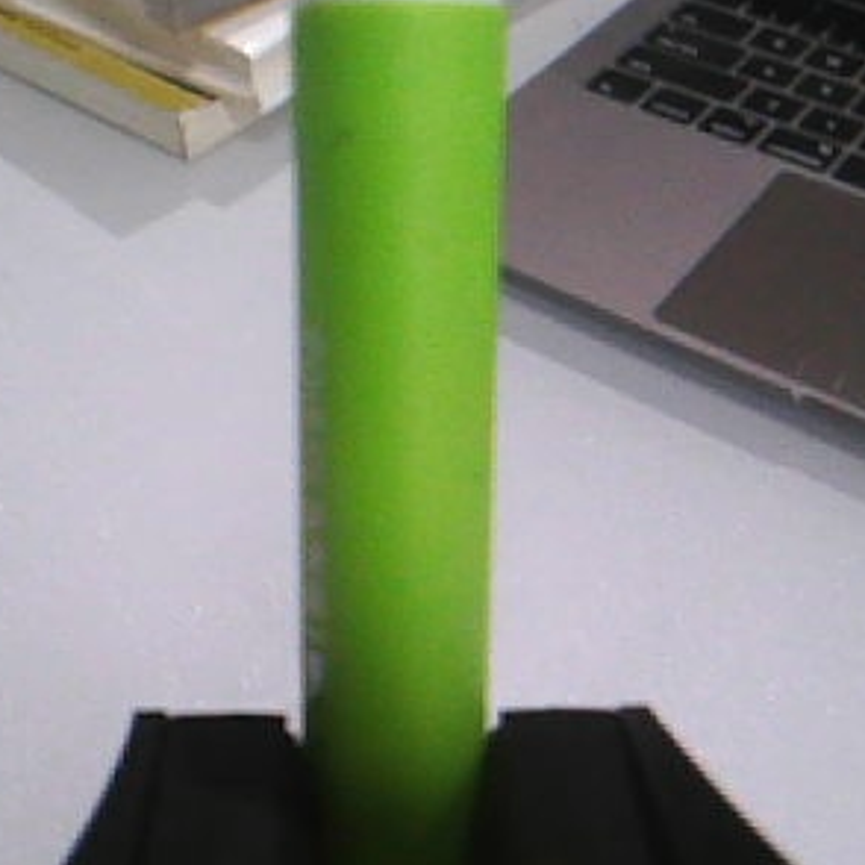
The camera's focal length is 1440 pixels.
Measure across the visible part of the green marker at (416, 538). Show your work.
True size ≈ 1.3 cm
Opposite edges: (304, 538), (489, 538)
Size in pixels = 489 − 304 = 185 px
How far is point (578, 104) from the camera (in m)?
0.438
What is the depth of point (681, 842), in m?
0.092
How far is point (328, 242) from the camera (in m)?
0.093
